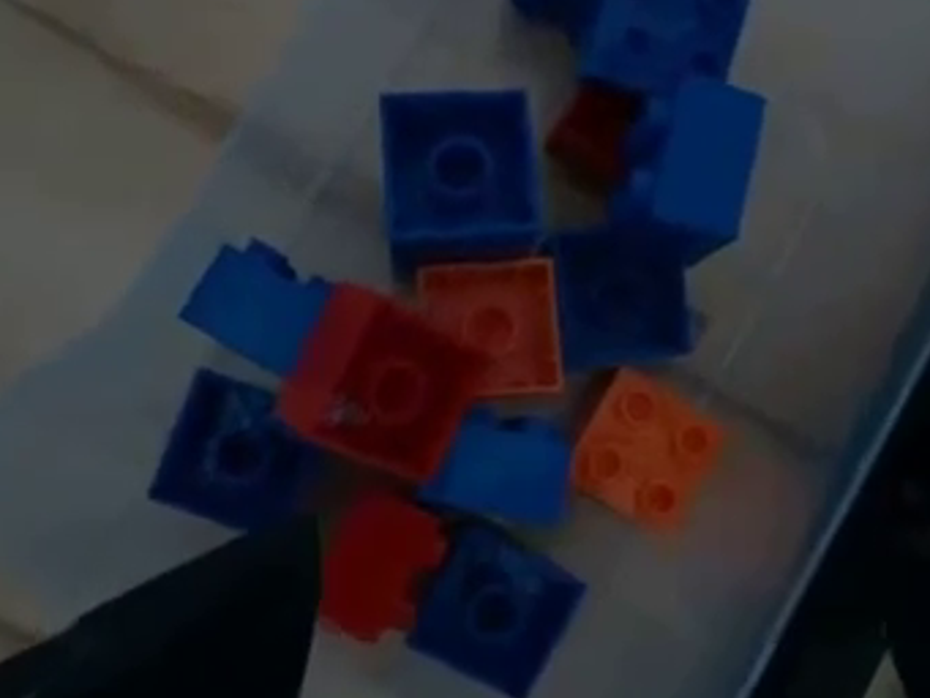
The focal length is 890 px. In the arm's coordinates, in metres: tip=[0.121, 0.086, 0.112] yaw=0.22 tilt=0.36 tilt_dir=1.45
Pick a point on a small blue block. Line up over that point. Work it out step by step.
Small blue block: pixel (500, 601)
Going straight down, the gripper lands at: (520, 475)
Gap right in the picture ~ -0.003 m
Gap up in the picture ~ -0.031 m
Picture right, in the arm's axes = (cos(yaw), sin(yaw)) = (cos(0.22), sin(0.22)) = (0.976, 0.218)
Picture up, in the arm's axes = (-sin(yaw), cos(yaw)) = (-0.218, 0.976)
Move = gap right * picture right + gap up * picture up = -0.003 * (0.976, 0.218) + (-0.031) * (-0.218, 0.976) = (0.004, -0.031) m
Goal = tip + move = (0.121, 0.086) + (0.004, -0.031) = (0.125, 0.055) m
Length of the move = sqrt(0.004**2 + (-0.031)**2) = 0.031 m
Lined up before moving (within 0.02 m)? 0.031 >= 0.02, so no
